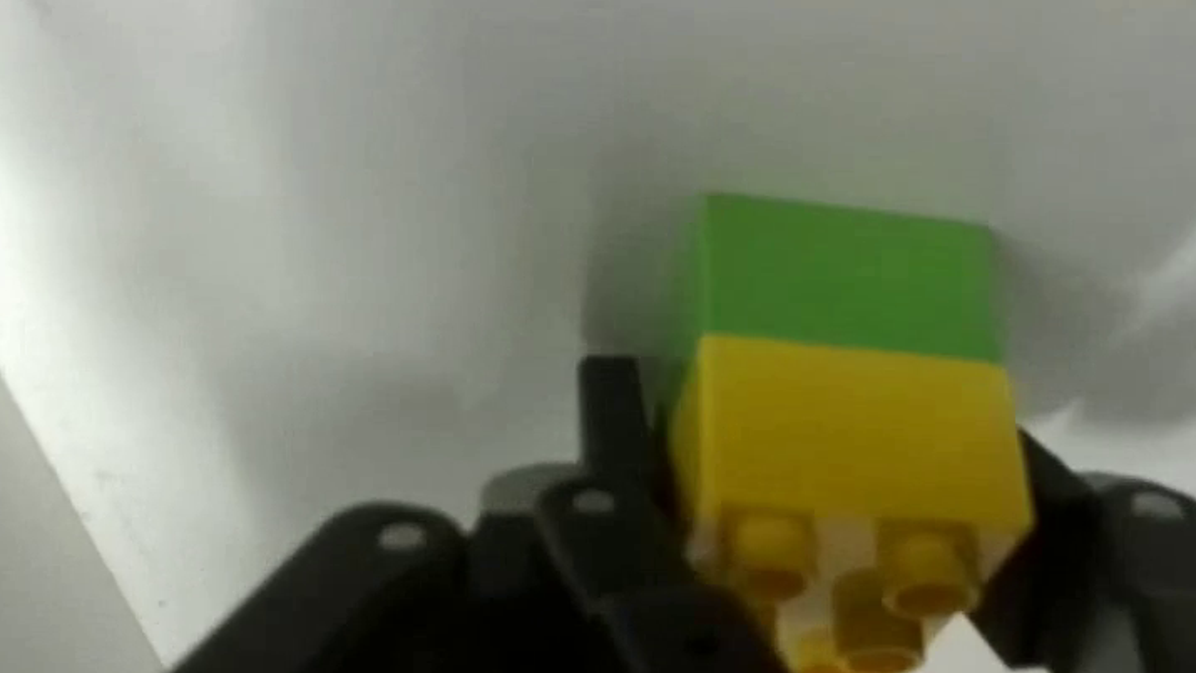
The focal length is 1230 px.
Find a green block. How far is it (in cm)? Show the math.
Position in the image: (808, 273)
Opposite edges: (685, 276), (993, 278)
Size in the image = sqrt((993 - 685)^2 + (278 - 276)^2) = 308 px
Actual size: about 3.5 cm
Distance = focal length * actual size / size in the image = 1230 * 3.5 / 308 = 14.0 cm
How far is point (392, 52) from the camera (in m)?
0.13
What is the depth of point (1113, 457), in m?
0.18
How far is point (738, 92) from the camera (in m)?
0.13
